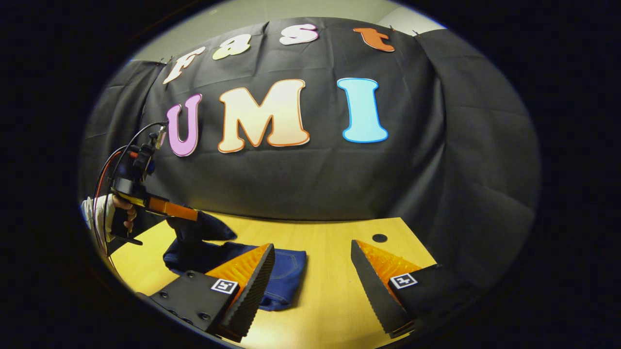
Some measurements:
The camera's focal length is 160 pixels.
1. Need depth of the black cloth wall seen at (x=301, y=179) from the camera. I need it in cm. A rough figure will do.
57
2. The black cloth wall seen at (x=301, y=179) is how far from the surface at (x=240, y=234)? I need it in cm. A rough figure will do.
35
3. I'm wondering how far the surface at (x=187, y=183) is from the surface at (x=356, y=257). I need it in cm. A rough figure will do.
83
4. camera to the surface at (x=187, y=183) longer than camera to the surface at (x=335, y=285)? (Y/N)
Y.
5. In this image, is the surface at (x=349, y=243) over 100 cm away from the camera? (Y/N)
N.
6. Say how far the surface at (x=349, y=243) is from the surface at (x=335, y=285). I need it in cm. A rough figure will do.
20
